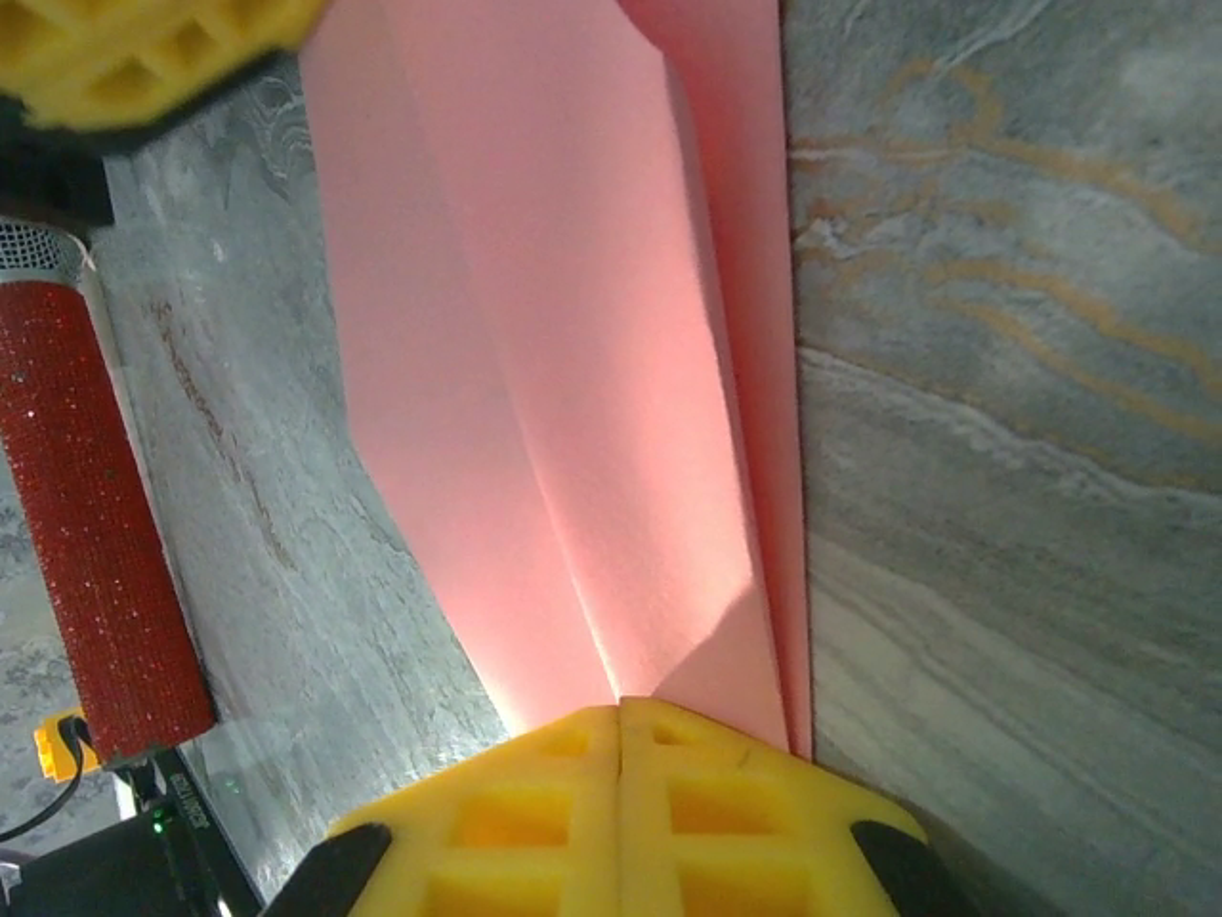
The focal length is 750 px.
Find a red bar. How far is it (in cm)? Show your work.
Position in the image: (96, 516)
Edge pixels: (19, 282), (160, 744)
Span in the image = √((160 - 19)² + (744 - 282)²) = 483 px
Actual span ≈ 18.4 cm
Depth = focal length · actual span / span in the image = 750 · 18.4 / 483 = 28.6 cm
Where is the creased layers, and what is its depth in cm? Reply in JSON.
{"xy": [554, 344], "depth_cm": 9.2}
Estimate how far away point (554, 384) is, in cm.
9.4
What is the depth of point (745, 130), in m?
0.068
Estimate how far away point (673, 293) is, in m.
0.076
